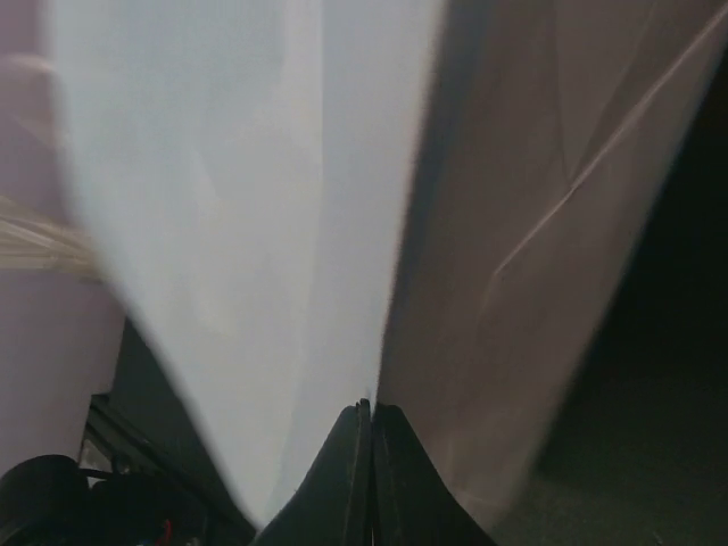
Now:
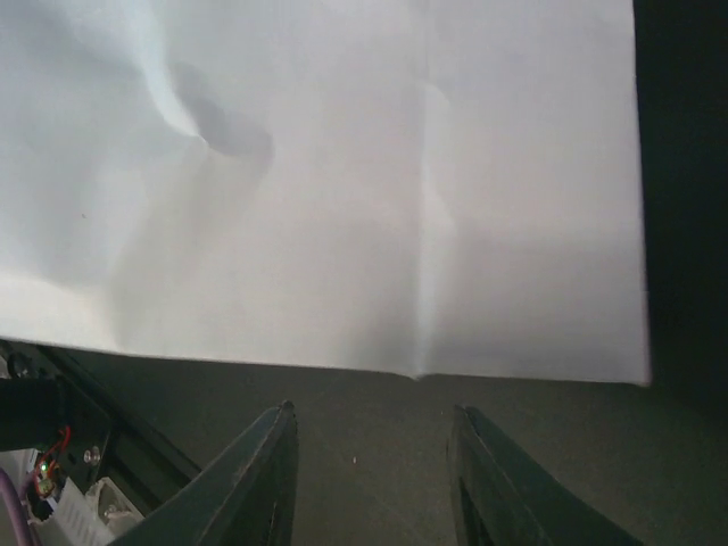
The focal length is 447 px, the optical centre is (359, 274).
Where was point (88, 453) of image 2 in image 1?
[189, 544]
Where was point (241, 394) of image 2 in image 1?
hidden
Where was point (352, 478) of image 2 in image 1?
out of view
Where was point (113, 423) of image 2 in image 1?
[208, 513]
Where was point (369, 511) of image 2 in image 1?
out of view
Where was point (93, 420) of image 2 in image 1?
[191, 511]
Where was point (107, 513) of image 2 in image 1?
out of view
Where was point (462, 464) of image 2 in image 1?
on the gripper
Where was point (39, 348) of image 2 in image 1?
[137, 446]
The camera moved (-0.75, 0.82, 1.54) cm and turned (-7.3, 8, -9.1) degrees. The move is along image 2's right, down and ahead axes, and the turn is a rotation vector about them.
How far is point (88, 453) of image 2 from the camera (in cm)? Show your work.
Same point in image 1: (189, 544)
Lens distortion: small
Without the rotation = (189, 544) rotated by (7.3, -8, 9.1) degrees = (89, 453)
Shift in x = 89 - 88 = 1 px, too small to triangulate
Depth by eye ≈ 37.0 cm
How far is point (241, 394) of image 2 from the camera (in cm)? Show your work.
Same point in image 1: hidden, so can't triangulate
Depth by eye ≈ 30.5 cm
